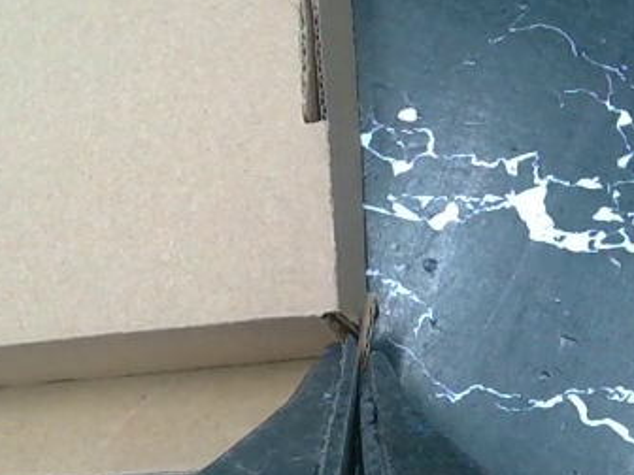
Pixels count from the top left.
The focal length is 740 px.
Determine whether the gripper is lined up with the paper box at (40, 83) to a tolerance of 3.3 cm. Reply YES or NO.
NO.
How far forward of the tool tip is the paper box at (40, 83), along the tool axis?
5.6 cm more.
